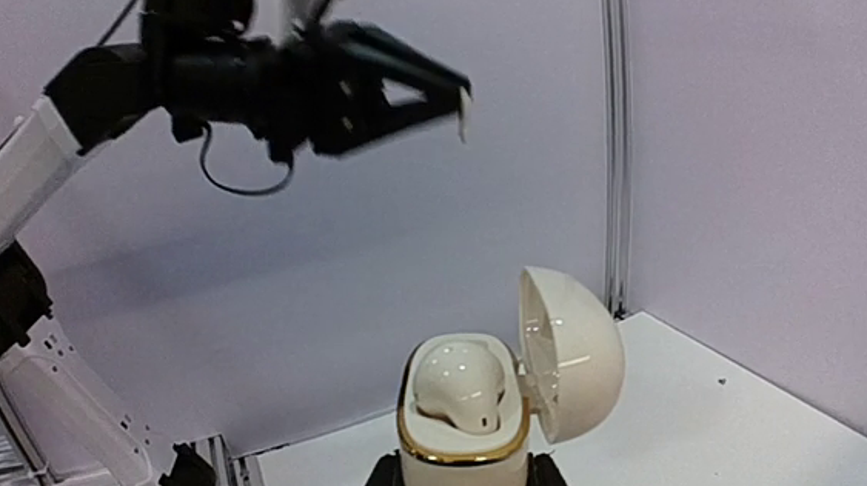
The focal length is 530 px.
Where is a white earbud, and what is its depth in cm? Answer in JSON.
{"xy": [458, 382], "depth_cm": 7.9}
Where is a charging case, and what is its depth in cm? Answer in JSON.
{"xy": [464, 479], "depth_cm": 7.3}
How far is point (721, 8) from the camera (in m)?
0.625
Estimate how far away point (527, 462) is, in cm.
8.2
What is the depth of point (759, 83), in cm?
60.2
